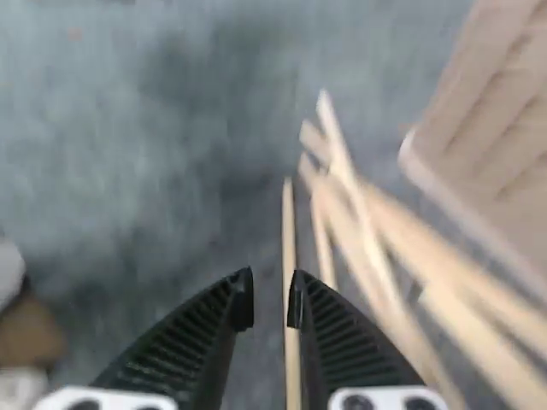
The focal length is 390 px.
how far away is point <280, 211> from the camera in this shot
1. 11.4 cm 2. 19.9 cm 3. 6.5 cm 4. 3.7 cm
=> 2. 19.9 cm
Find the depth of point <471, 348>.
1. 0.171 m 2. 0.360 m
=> 1. 0.171 m
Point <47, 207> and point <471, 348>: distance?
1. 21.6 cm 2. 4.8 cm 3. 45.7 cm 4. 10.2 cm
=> 1. 21.6 cm
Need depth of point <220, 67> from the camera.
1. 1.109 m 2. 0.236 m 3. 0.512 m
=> 2. 0.236 m
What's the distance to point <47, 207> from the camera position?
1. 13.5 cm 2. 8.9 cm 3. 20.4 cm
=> 3. 20.4 cm
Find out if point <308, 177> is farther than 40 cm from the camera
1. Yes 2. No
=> 2. No
